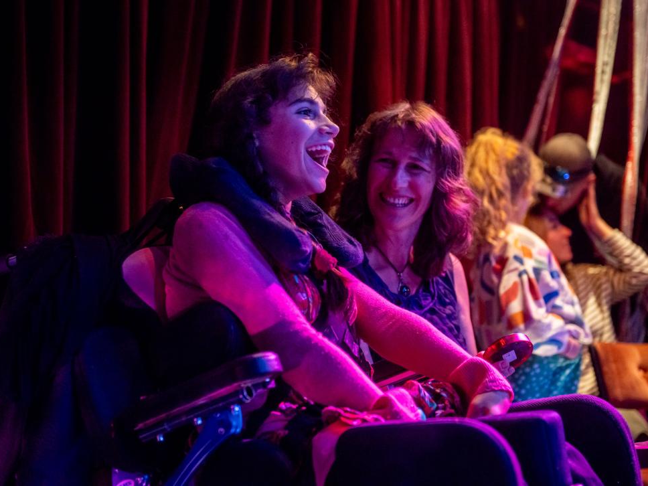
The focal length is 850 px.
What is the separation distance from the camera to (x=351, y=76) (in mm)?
2829

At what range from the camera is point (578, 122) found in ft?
12.5

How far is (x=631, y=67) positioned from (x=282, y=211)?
2.63 meters

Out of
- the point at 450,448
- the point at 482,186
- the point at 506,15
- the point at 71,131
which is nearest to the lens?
the point at 450,448

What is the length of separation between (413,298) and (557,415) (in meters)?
1.04

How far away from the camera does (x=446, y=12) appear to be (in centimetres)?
325

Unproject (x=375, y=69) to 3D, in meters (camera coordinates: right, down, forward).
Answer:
(0.17, -0.59, 2.89)

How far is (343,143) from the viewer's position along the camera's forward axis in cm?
280

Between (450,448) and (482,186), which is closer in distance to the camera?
(450,448)

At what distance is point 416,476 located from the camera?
118 cm

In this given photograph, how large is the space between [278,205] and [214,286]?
315mm

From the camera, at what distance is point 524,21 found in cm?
362

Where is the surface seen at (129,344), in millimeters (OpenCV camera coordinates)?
(-317, 165, 1392)

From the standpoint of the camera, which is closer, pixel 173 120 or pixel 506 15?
pixel 173 120

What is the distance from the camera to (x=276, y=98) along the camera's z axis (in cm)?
169

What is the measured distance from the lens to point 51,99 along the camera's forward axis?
2.06 m

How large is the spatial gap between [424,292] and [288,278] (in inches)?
33.0

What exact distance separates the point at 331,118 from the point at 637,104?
164cm

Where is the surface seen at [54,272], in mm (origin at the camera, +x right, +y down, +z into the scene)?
(-456, 49, 1447)

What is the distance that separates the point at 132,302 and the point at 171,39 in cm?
110

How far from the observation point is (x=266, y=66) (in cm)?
171

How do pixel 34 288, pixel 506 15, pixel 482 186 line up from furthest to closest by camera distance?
pixel 506 15, pixel 482 186, pixel 34 288
